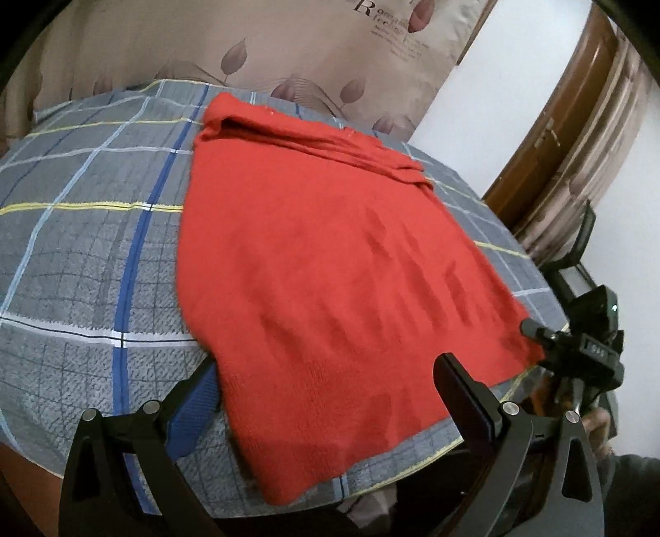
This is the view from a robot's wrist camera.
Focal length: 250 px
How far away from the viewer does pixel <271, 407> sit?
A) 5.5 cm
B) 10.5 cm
B) 10.5 cm
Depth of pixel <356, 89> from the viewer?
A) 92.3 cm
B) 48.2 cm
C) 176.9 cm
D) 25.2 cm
B) 48.2 cm
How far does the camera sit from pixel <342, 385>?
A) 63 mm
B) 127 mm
B) 127 mm
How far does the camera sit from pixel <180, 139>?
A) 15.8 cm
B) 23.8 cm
B) 23.8 cm
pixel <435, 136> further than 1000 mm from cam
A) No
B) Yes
A) No
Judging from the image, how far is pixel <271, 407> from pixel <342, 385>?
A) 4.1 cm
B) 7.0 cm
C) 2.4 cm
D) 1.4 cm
A) 4.1 cm
